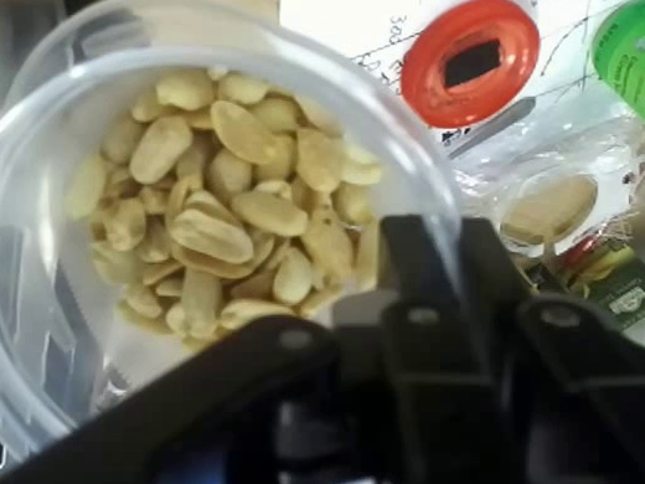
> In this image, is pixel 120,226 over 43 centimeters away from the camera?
No.
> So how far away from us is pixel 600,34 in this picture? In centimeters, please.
65.0 centimeters.
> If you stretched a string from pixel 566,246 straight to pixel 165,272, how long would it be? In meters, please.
0.689 meters.
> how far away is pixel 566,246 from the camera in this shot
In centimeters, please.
84.2 centimeters.
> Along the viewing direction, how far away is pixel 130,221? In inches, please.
7.8 inches.
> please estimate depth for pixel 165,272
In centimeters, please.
20.2 centimeters.
